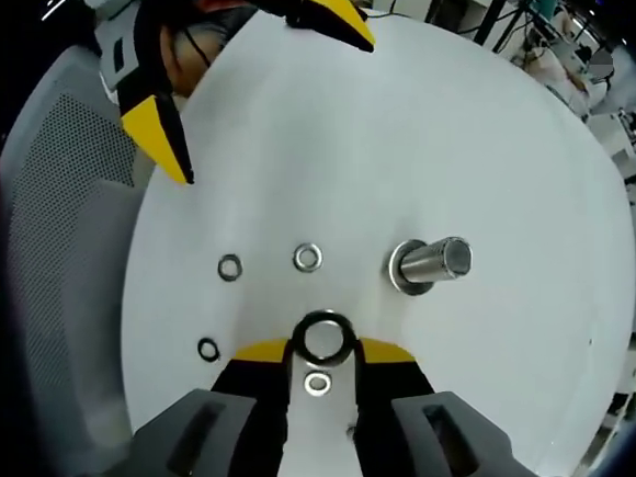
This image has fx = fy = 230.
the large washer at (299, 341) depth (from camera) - 12.5 cm
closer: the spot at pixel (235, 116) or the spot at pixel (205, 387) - the spot at pixel (205, 387)
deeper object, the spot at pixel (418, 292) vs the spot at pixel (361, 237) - the spot at pixel (361, 237)
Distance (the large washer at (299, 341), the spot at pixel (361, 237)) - 7.9 cm
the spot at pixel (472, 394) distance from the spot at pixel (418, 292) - 11.7 cm
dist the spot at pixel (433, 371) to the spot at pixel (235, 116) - 26.5 cm
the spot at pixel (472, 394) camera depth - 13.0 cm
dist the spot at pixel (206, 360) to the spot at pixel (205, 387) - 2.5 cm
